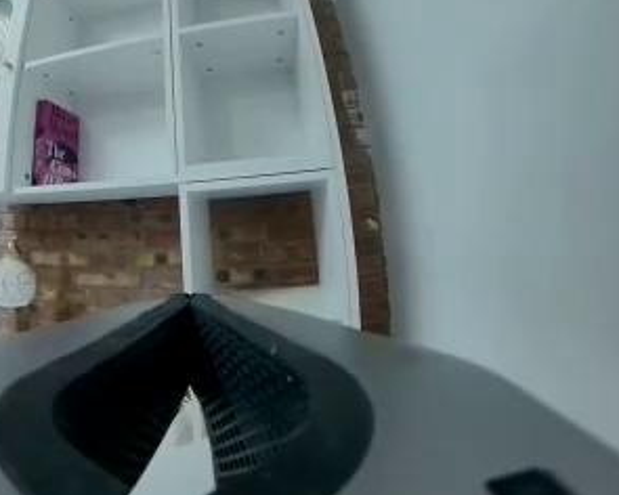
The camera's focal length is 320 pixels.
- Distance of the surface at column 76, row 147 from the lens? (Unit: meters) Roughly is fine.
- 0.70 m
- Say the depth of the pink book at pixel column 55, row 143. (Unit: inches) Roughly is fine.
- 24 in
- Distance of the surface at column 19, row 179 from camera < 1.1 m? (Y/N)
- Y
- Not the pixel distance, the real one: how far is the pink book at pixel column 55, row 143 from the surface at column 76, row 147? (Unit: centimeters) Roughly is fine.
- 10 cm
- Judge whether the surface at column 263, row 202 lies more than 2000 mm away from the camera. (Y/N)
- N
